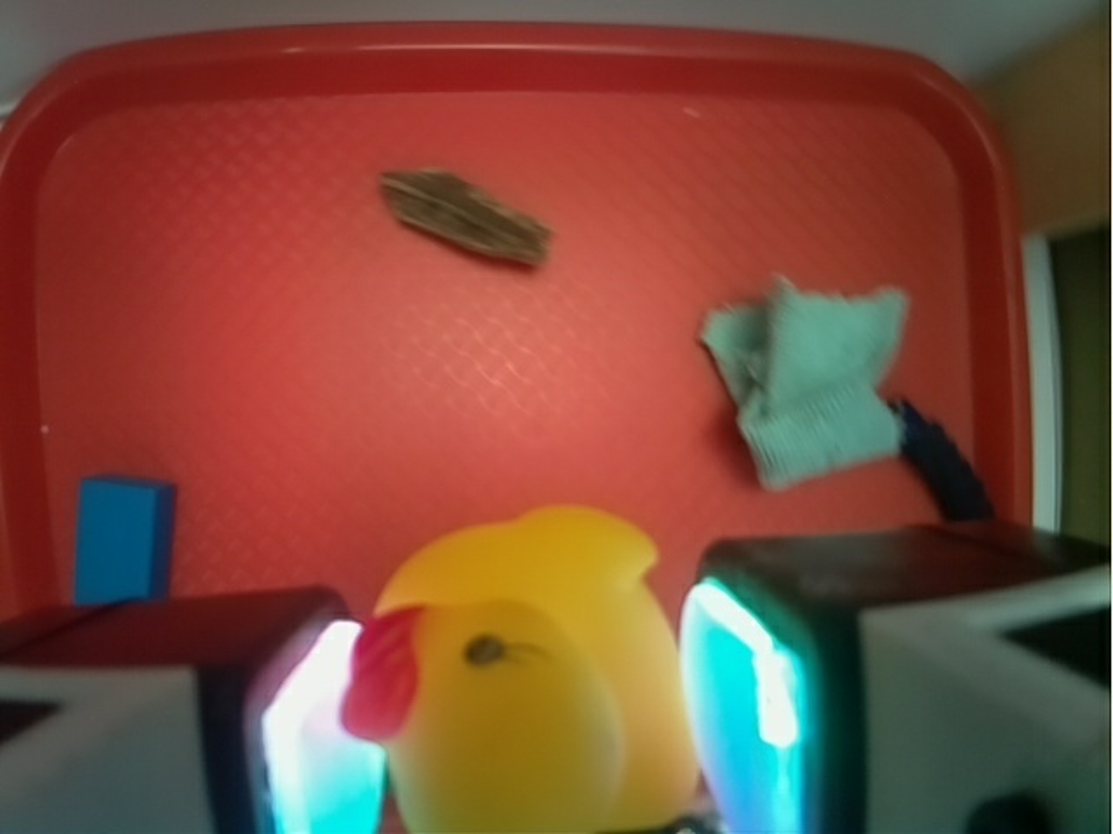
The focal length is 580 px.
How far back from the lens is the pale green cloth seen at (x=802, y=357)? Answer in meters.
About 0.201 m from the camera.
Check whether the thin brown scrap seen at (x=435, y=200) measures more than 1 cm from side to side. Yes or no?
Yes.
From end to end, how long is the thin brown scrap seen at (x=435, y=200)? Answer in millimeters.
Maybe 65 mm.
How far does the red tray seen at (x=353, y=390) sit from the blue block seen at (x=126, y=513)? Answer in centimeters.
9.3 cm or so.
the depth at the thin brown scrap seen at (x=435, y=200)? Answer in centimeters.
20.8 cm, roughly.
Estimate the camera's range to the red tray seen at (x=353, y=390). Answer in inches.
Depth: 8.4 in.
